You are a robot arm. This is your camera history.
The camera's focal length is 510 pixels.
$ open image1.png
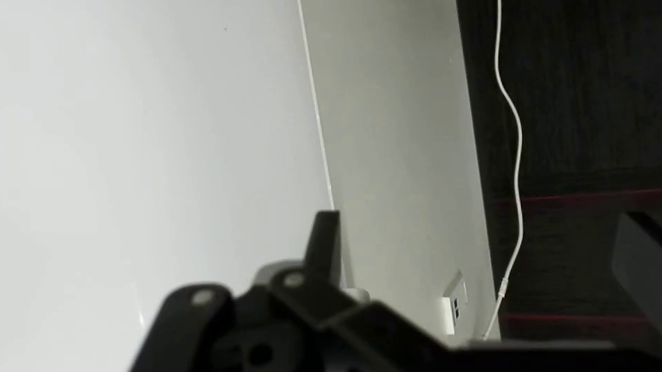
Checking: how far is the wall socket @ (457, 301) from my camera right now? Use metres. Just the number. 0.992
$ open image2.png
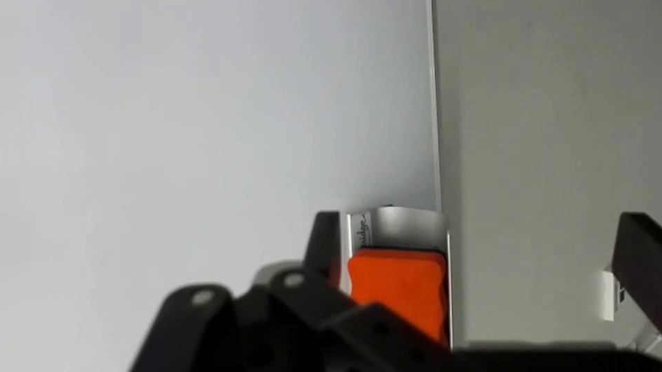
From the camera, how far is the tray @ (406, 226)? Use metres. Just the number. 0.321
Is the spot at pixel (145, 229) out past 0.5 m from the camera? No
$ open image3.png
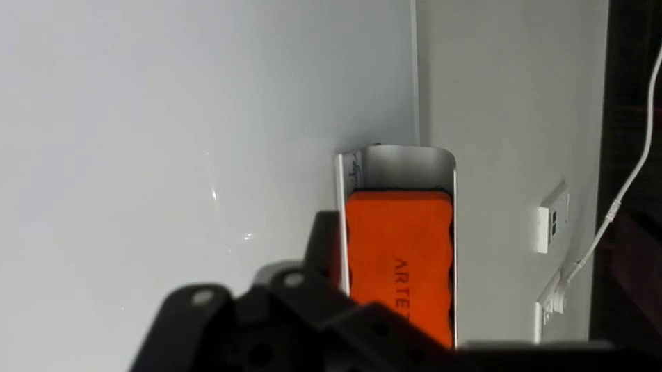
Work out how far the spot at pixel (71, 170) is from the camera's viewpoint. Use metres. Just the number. 0.187
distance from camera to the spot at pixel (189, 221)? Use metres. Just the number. 0.227
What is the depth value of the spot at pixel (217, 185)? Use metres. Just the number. 0.236
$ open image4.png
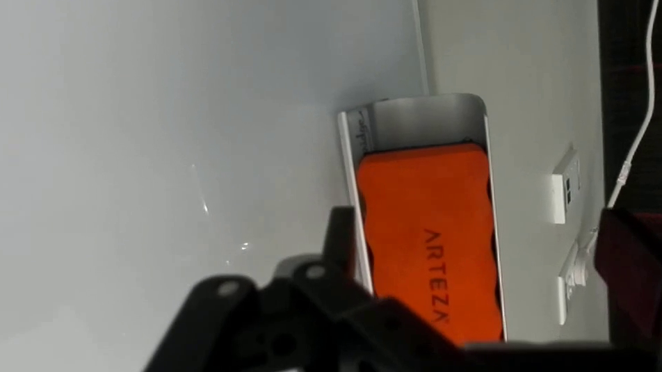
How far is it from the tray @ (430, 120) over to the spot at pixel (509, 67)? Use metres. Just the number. 0.307
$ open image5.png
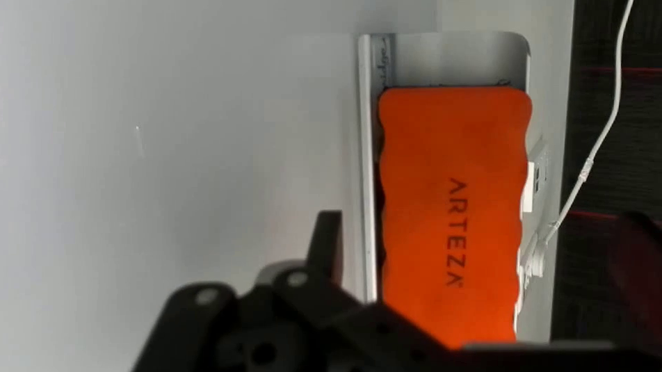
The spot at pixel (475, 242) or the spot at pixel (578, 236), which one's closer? spot at pixel (475, 242)
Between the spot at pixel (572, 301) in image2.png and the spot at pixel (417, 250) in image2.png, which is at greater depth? spot at pixel (572, 301) in image2.png
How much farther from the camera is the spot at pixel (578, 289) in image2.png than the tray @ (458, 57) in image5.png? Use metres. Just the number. 0.412
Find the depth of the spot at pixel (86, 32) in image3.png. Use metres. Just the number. 0.184
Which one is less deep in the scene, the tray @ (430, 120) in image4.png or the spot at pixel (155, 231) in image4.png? spot at pixel (155, 231) in image4.png
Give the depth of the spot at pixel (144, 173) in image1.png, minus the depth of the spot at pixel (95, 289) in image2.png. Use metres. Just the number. 0.100
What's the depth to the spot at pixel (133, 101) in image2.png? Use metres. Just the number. 0.242
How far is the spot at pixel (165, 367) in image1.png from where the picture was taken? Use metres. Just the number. 0.092
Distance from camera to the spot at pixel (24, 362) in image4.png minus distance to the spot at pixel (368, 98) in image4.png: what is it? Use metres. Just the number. -0.127
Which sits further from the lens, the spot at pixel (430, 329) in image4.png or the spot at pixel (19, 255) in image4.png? spot at pixel (19, 255) in image4.png
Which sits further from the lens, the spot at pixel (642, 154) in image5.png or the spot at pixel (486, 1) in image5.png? spot at pixel (642, 154) in image5.png
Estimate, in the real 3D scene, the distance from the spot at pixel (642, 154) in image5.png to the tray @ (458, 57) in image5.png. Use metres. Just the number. 1.048
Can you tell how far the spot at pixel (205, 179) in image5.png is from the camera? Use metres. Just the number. 0.151
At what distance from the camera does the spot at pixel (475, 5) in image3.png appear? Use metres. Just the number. 0.457
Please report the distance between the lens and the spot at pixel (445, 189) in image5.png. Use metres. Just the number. 0.197
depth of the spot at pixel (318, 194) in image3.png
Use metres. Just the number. 0.290
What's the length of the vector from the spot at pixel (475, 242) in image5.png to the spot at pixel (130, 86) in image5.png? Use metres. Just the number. 0.137
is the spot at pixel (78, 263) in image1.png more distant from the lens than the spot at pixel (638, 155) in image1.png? No
